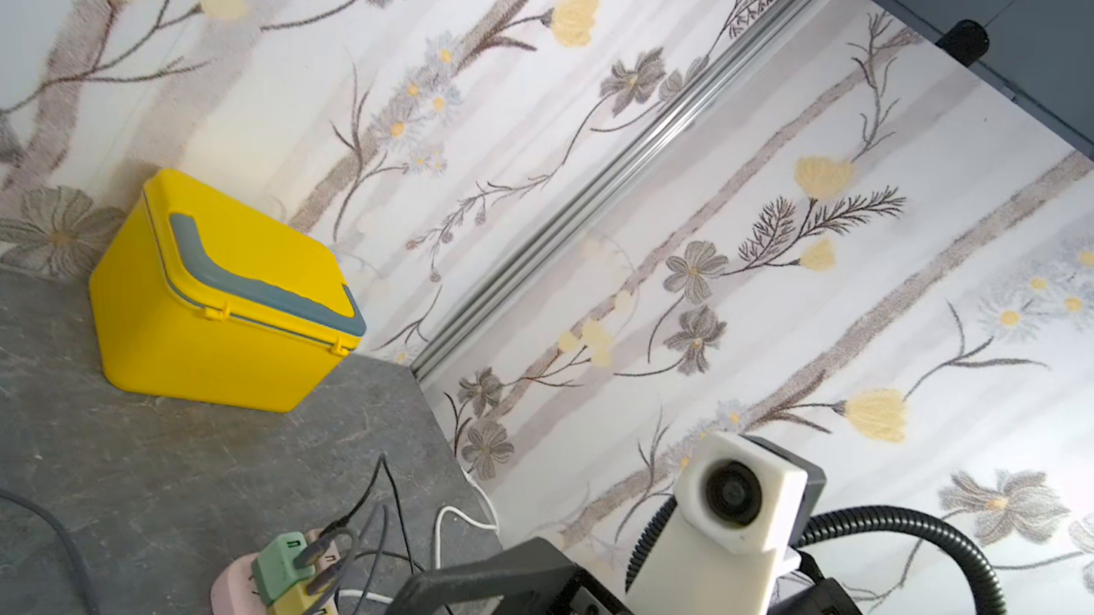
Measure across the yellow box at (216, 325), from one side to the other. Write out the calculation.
Actual size ≈ 20.6 cm
Edge pixels: (180, 397), (271, 218)
Size in pixels = sqrt((271 - 180)^2 + (397 - 218)^2) = 201 px
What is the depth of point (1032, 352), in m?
0.645
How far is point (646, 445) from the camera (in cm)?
86.6
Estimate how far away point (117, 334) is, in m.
0.474
